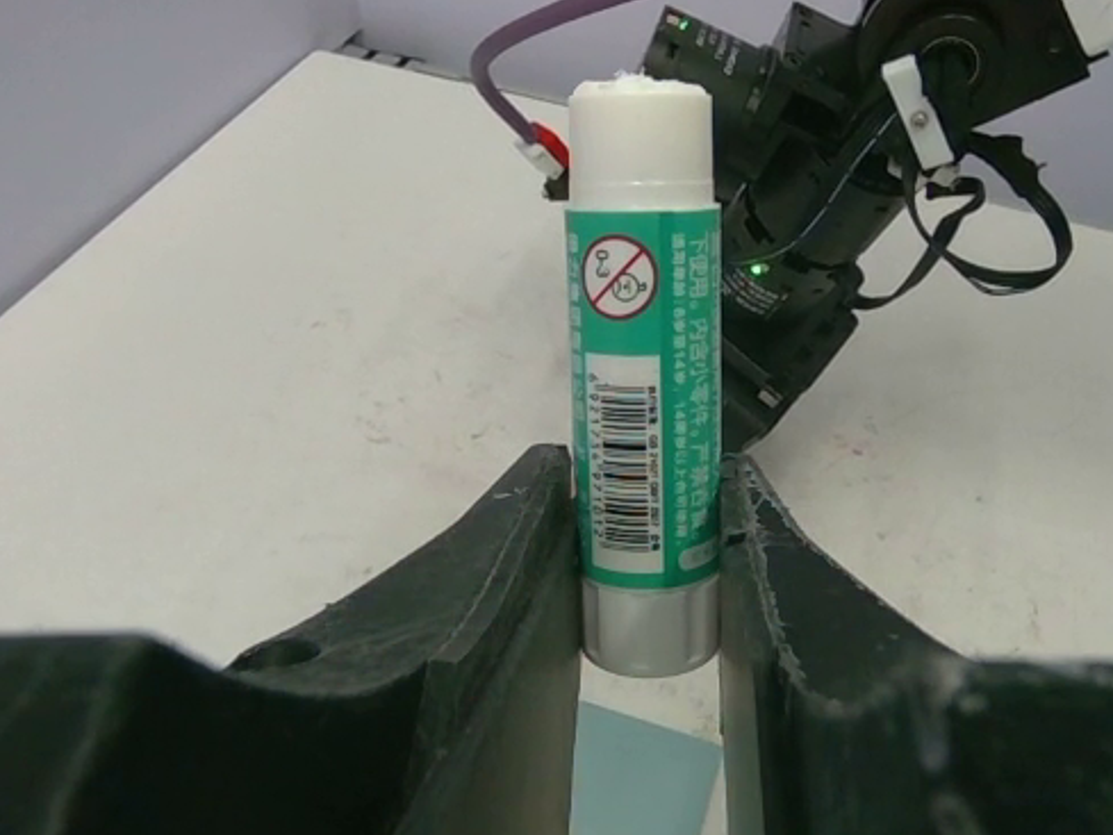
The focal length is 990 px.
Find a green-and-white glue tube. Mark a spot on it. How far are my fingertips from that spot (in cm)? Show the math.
Where the fingertips would meet: pixel (648, 474), depth ≈ 14.9 cm
Green-and-white glue tube: pixel (642, 215), depth ≈ 11.2 cm
Ahead = object depth - fingertip depth = 11.2 - 14.9 = -3.7 cm
Right of the fingertips ≈ 0.1 cm
Down from the fingertips ≈ -3.4 cm
Distance = sqrt(ahead^2 + right^2 + down^2) = sqrt((-3.7)^2 + 0.1^2 + (-3.4)^2) = 5.0 cm
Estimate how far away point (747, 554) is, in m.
0.101
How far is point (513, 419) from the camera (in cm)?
53.0
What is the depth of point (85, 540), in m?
0.459
